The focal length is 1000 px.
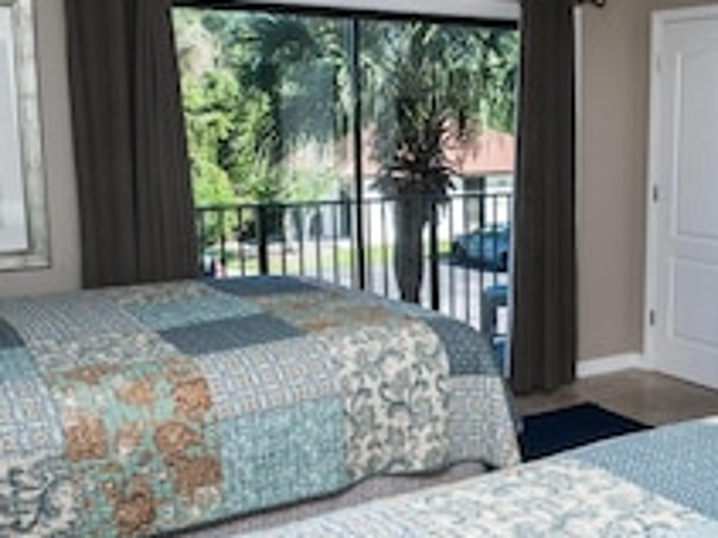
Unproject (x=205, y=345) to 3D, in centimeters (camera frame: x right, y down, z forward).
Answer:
(-46, 25, 337)

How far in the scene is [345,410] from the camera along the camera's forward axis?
328 centimetres

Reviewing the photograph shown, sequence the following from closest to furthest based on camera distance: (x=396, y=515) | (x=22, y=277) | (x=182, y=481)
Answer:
(x=396, y=515) < (x=182, y=481) < (x=22, y=277)

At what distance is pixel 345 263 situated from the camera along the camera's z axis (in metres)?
5.48

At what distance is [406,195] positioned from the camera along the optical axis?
17.9ft

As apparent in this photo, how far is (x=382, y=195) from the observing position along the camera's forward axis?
17.8ft

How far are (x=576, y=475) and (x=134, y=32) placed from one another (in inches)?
125

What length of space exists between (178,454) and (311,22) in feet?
9.04

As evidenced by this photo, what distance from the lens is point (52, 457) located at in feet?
9.48

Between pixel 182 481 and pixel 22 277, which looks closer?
pixel 182 481

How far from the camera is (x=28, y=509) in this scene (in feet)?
9.41

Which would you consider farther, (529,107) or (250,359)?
(529,107)

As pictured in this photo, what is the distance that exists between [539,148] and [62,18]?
2330 mm

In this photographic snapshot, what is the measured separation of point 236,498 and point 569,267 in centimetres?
291

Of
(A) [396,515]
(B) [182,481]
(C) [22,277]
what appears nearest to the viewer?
(A) [396,515]

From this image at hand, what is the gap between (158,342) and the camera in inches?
136

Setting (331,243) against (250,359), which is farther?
(331,243)

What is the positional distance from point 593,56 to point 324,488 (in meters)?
3.38

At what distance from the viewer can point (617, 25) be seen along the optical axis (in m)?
5.68

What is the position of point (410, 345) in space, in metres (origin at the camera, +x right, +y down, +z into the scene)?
(0.19, 0.26, 3.44)

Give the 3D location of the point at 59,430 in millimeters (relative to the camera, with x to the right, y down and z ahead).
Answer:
(-774, 443, 2917)

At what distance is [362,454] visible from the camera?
10.9 ft

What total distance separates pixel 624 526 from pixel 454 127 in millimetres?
3892
